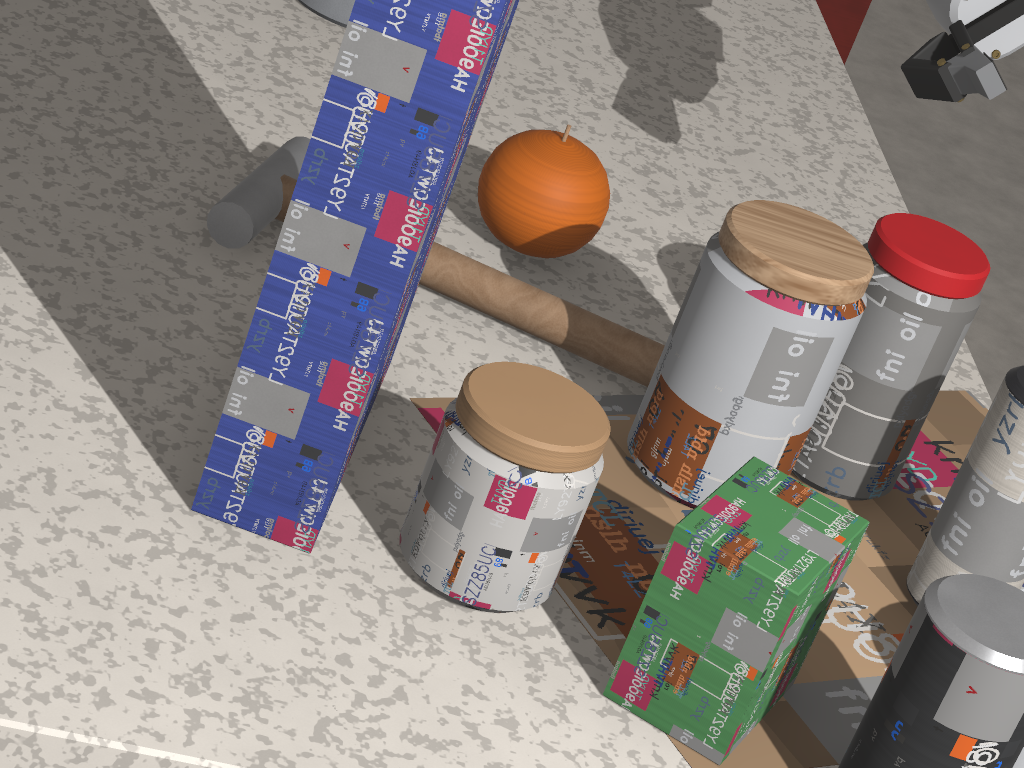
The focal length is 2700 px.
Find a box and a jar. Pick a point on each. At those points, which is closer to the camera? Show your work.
Box: at (734, 608), depth ≈ 116.2 cm
Jar: at (750, 349), depth ≈ 132.2 cm
Comparison: 116.2 < 132.2
Closer: box
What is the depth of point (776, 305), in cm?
130.9
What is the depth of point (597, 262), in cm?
157.8
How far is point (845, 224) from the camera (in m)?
1.74
